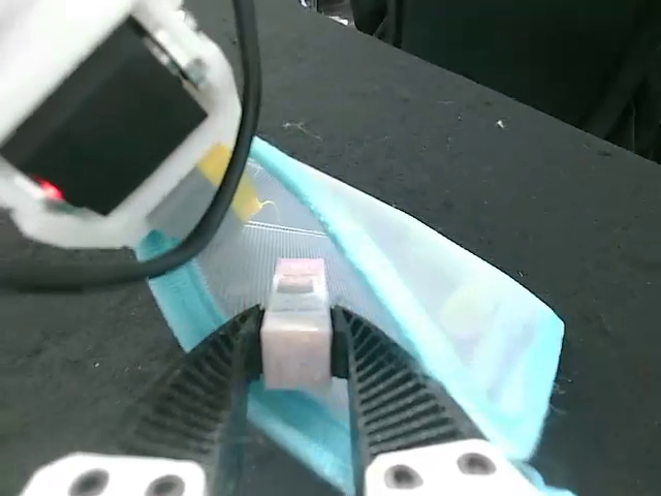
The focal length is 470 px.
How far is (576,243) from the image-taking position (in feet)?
0.99

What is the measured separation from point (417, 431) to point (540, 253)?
0.24 meters

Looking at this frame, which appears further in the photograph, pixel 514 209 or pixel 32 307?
pixel 514 209

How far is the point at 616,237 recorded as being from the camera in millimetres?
308

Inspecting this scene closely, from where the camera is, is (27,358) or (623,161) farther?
(623,161)

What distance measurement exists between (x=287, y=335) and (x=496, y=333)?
0.530 feet

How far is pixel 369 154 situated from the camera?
351mm

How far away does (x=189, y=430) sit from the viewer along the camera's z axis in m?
0.08

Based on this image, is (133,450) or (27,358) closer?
(133,450)

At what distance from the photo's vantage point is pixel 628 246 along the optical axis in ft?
0.99

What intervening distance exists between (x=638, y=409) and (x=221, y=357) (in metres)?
0.23

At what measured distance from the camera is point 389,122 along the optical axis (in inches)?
14.93

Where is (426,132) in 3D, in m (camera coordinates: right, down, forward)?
(0.080, -0.088, 0.372)

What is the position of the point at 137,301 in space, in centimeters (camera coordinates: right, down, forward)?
(-10.5, 3.2, 26.4)

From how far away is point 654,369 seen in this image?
24.8 centimetres

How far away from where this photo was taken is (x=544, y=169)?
34.9 cm

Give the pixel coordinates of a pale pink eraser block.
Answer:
(295, 310)
